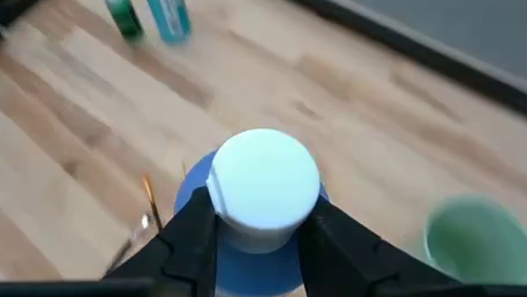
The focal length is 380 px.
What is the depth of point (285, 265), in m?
0.107
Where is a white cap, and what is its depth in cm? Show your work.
Position in the image: (264, 175)
Endpoints: (222, 233), (296, 141)
Span in the image = √((296 - 222)² + (233 - 141)²) = 118 px
True span ≈ 3.1 cm
Distance from the camera = focal length · true span / span in the image = 380 · 3.1 / 118 = 10.0 cm
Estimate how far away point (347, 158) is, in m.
0.457
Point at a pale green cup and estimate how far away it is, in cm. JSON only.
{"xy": [477, 240], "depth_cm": 34.0}
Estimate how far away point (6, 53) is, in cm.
60.0
